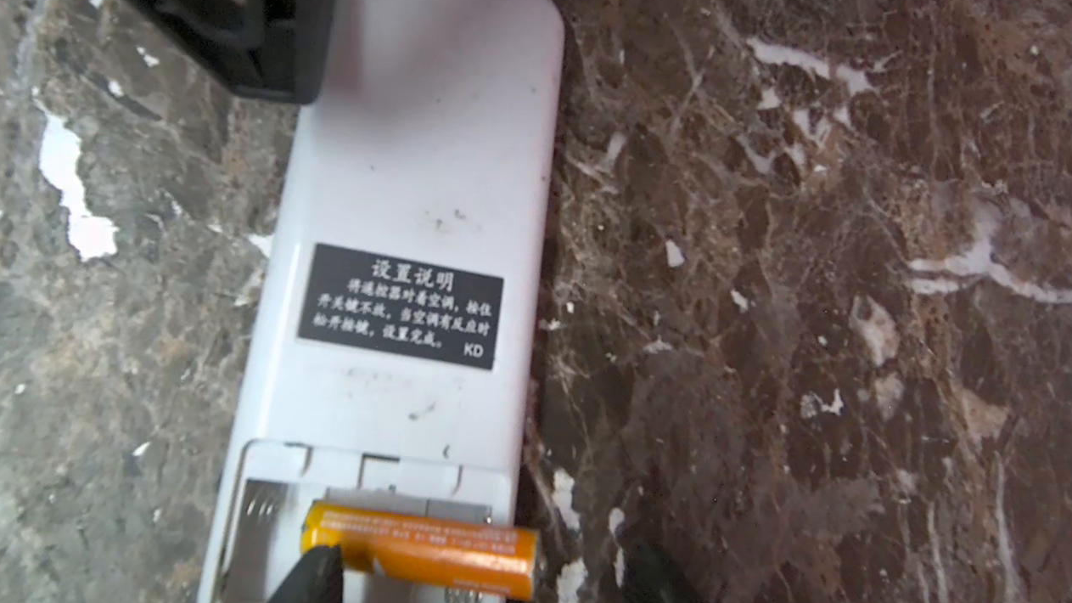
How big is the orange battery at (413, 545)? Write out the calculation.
True size: about 4.1 cm
Edge pixels: (304, 527), (537, 567)
Apparent size = sqrt((537 - 304)^2 + (567 - 527)^2) = 236 px
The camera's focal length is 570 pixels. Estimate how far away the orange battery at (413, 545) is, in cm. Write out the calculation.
Distance = focal length * true size / apparent size = 570 * 4.1 / 236 = 9.9 cm
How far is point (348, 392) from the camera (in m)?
0.10
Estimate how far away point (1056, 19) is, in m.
0.18
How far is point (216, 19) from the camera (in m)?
0.08
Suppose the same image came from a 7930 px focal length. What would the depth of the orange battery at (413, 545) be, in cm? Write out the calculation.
Distance = focal length * true size / apparent size = 7930 * 4.1 / 236 = 137.8 cm
